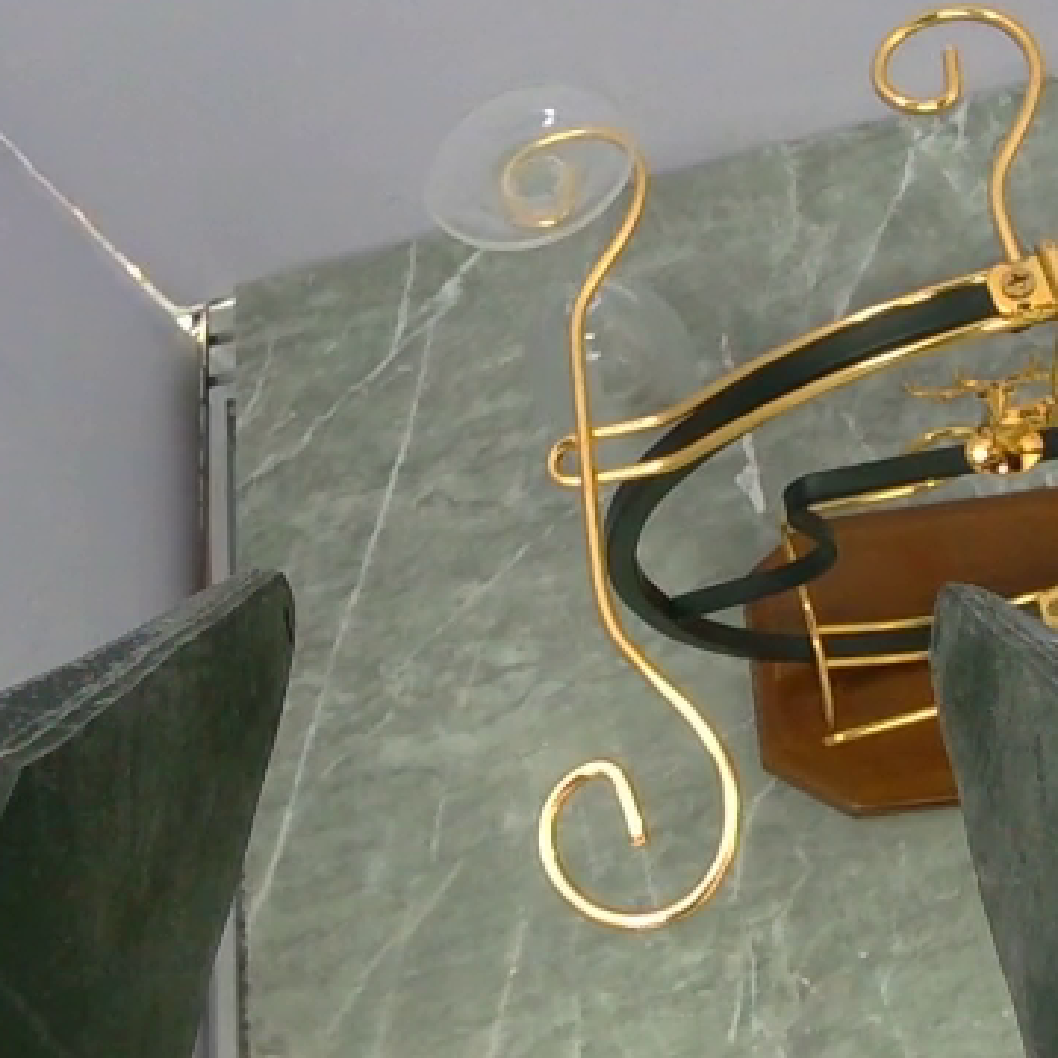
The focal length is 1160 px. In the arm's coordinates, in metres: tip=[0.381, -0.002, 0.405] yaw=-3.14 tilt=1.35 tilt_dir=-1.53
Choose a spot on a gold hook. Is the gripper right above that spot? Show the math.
Gold hook: pixel (593, 496)
Going straight down, the gripper lands at: (790, 915)
Offset right in the image ≈ -0.035 m
Offset up in the image ≈ 0.082 m
Image right, in the arm's axes = (cos(yaw), sin(yaw)) = (cos(-3.14), sin(-3.14)) = (-1.000, -0.002)
Image up, in the arm's axes = (-sin(yaw), cos(yaw)) = (0.002, -1.000)
Move = offset right · image right + offset up · image up = -0.035 · (-1.000, -0.002) + 0.082 · (0.002, -1.000) = (0.035, -0.082) m
Target = tip + move = (0.381, -0.002) + (0.035, -0.082) = (0.416, -0.084) m
Distance to move = √(0.035² + (-0.082)²) = 0.089 m
Lined up (within 0.02 m)? 0.089 ≥ 0.02, so no
